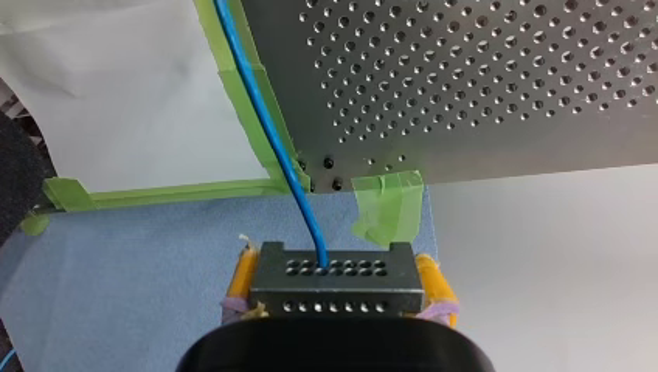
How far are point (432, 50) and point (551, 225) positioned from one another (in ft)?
1.346

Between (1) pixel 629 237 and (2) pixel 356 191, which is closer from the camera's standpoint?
(2) pixel 356 191

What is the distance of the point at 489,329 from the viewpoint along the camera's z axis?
0.730 m

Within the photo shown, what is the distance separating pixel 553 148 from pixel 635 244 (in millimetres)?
364

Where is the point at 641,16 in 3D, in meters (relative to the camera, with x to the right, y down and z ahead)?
(0.218, -0.129, 0.327)

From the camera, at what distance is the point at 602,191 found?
639mm

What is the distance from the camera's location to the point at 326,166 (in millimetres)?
473

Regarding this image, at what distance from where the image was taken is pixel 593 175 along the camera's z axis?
2.075 feet

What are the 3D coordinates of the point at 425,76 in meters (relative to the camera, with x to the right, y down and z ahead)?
(0.078, -0.101, 0.385)

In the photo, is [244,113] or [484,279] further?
[484,279]

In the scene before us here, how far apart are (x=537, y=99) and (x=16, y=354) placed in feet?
2.624

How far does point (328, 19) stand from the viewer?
363mm

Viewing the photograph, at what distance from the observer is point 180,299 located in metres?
0.683

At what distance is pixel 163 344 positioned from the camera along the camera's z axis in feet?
2.319

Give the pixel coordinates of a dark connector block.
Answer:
(334, 287)

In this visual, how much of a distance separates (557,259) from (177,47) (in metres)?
0.585

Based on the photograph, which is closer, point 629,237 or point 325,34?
point 325,34

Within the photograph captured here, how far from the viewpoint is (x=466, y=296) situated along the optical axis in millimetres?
717

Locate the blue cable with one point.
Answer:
[259,99]
